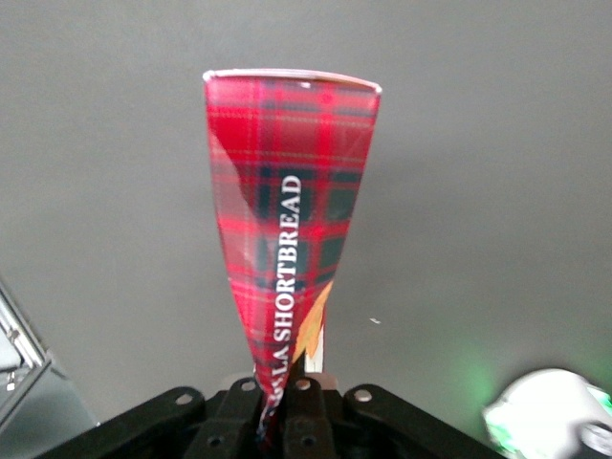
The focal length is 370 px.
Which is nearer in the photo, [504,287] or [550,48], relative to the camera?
[550,48]

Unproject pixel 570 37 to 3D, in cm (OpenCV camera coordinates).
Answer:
(27.8, -20.9, 39.3)

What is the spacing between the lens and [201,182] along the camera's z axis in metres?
0.420

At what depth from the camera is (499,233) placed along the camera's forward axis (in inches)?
18.86

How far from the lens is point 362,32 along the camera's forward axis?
14.74 inches

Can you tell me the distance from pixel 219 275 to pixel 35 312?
23.7 centimetres

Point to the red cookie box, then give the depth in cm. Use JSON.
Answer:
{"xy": [291, 205], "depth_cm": 9.0}

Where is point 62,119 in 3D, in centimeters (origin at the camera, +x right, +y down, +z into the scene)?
(-25.5, -12.0, 38.2)

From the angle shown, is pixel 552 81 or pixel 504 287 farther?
pixel 504 287

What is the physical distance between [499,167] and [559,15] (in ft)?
0.530

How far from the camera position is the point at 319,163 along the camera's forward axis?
3.47 inches

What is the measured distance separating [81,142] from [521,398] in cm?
68.5

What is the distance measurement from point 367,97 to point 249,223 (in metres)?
0.042

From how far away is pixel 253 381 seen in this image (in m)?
0.117

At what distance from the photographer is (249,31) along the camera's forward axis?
0.366 metres

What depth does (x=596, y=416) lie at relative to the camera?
507 millimetres

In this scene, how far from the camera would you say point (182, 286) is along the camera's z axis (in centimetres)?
46.8

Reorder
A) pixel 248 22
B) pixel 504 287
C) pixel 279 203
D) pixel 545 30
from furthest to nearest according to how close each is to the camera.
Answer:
pixel 504 287, pixel 545 30, pixel 248 22, pixel 279 203
